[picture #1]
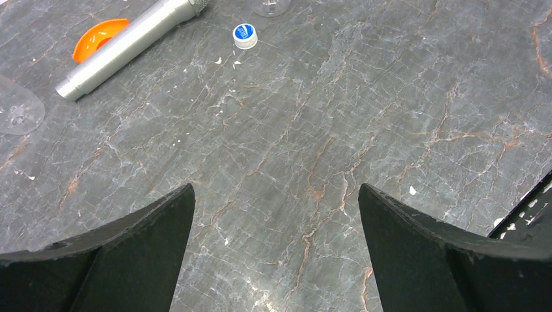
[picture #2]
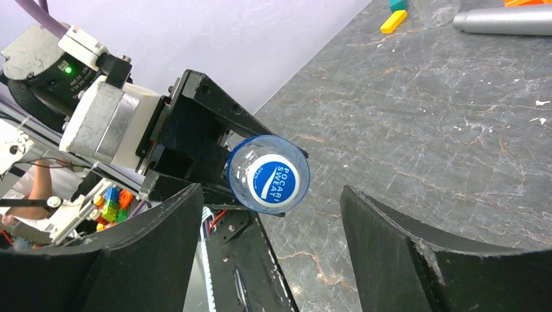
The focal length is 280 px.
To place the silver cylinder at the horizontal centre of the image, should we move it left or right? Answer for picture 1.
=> right
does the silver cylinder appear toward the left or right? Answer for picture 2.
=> right
